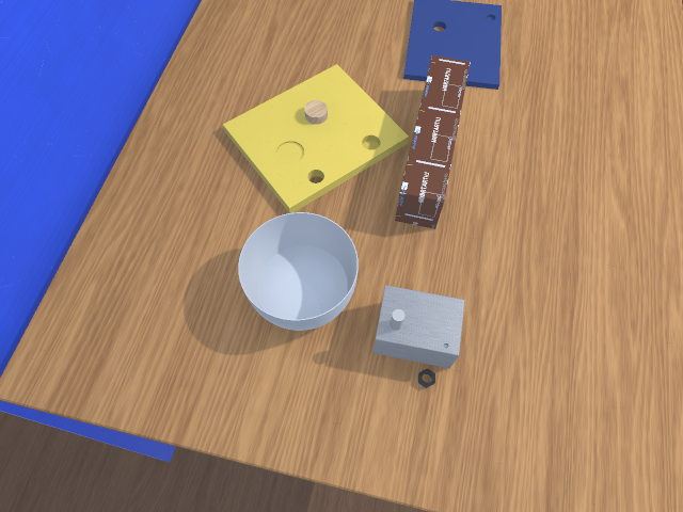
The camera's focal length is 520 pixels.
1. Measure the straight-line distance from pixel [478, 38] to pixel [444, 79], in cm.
18.9 cm
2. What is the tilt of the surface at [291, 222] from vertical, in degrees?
3 degrees
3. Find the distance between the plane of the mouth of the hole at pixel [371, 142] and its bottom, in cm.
1.3 cm
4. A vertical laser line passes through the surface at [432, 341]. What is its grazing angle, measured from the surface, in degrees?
90 degrees
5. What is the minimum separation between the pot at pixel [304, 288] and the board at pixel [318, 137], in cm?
4.8 cm
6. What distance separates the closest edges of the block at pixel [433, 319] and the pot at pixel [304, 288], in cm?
3.5 cm
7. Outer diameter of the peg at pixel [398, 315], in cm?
1.4 cm
